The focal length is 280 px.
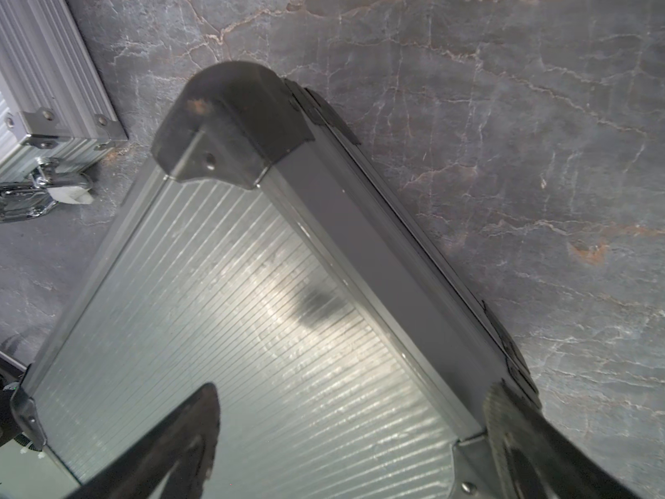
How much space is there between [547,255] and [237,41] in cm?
24.4

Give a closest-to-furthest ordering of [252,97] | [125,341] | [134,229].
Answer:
[252,97] < [134,229] < [125,341]

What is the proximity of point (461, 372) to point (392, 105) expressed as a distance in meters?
0.14

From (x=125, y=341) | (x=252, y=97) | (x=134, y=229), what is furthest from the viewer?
(x=125, y=341)

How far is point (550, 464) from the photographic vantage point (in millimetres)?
62

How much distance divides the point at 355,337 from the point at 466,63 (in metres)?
0.15

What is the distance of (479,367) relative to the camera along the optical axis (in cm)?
10.7

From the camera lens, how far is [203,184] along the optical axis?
0.366 ft

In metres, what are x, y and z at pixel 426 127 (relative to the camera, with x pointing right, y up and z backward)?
(0.059, 0.070, -0.168)

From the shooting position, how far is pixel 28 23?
0.686 ft

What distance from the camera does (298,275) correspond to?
109 mm

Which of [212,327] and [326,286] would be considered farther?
[212,327]

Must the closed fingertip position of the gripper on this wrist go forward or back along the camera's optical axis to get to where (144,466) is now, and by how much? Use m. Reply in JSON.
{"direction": "back", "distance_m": 0.028}

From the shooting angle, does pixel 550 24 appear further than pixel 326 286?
Yes

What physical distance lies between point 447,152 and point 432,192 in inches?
0.96

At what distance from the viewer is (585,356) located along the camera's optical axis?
0.561ft

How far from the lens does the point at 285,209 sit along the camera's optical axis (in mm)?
102

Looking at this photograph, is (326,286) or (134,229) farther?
(134,229)

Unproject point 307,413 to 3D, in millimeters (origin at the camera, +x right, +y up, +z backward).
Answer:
(-11, -68, -127)

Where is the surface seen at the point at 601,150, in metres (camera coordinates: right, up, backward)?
(0.146, 0.050, -0.141)

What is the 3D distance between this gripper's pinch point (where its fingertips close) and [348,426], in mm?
33

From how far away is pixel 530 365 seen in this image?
18.5cm

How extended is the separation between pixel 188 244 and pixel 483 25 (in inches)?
7.22

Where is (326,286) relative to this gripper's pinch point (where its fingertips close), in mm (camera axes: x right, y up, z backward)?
(-9, 35, -10)

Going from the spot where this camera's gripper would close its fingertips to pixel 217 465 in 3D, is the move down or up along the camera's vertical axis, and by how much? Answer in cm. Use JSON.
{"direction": "down", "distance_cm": 6.5}

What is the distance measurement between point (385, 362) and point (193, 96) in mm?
115

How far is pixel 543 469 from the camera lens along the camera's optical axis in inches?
2.57
